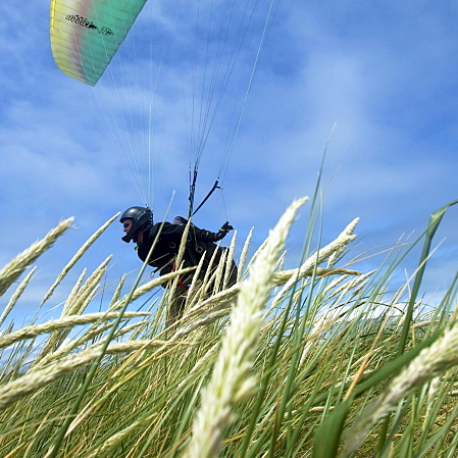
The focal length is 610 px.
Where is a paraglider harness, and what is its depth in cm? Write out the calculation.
Location: (193, 250)
Opposite edges: (141, 242), (236, 265)
Span in pixels = √((236 - 141)² + (265 - 242)²) = 98 px
True span ≈ 72.0 cm
Distance = focal length · true span / span in pixels = 610 · 72.0 / 98 = 448.2 cm
